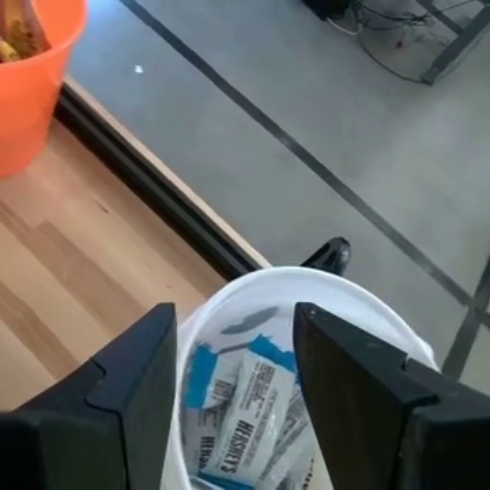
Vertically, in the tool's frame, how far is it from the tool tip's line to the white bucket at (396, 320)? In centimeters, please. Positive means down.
6.4

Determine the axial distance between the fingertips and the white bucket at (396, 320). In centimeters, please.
10.9

